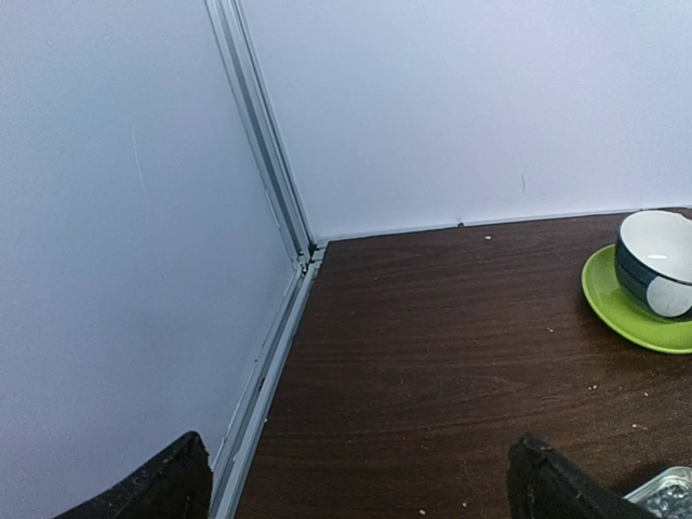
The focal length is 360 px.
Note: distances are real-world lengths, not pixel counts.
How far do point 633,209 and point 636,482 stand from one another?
15.70 inches

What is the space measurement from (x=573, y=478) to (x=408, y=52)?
0.423 m

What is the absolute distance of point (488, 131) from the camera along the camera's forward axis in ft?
1.312

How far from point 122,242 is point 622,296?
1.339 feet

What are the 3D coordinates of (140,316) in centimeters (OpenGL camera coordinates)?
(-15.1, -3.2, -22.3)

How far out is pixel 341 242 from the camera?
18.76 inches

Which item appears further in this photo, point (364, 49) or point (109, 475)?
point (364, 49)

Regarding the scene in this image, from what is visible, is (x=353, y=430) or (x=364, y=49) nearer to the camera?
(x=353, y=430)

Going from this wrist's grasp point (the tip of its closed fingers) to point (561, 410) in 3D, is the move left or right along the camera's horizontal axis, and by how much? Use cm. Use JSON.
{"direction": "right", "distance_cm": 14.4}

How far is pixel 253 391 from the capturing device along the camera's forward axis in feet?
1.020

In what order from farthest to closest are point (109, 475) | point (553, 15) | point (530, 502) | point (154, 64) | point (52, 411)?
point (553, 15), point (154, 64), point (109, 475), point (52, 411), point (530, 502)

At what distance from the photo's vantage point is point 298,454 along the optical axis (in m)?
0.237

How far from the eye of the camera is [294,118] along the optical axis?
0.429m

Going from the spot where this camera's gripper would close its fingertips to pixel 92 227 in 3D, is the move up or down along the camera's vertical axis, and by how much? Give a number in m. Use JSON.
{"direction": "up", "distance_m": 0.080}

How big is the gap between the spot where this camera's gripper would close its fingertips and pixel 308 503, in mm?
152

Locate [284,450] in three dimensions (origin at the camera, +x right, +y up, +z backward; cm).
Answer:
(-5.1, -13.2, -24.2)

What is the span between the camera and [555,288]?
31.6cm

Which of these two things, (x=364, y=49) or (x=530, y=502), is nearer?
(x=530, y=502)

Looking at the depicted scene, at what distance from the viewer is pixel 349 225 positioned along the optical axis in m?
0.498

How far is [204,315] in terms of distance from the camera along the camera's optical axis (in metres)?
0.297

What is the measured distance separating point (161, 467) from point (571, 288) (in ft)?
1.152

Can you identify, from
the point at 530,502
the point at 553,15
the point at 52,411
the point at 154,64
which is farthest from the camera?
the point at 553,15

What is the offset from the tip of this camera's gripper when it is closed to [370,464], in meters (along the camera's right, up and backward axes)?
(0.009, -0.077, -0.128)

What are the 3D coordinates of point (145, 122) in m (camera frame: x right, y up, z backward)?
(-0.166, 0.117, -0.240)

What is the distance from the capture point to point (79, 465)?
0.481 feet

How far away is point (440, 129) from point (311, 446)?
367mm

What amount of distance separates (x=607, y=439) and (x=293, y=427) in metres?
0.227
